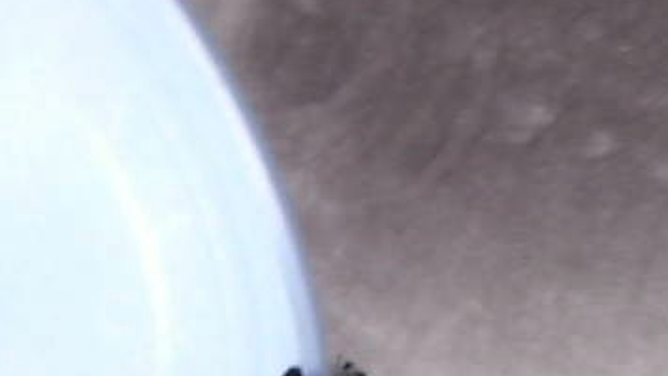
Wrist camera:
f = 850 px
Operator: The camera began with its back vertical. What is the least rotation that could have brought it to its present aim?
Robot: 68°.
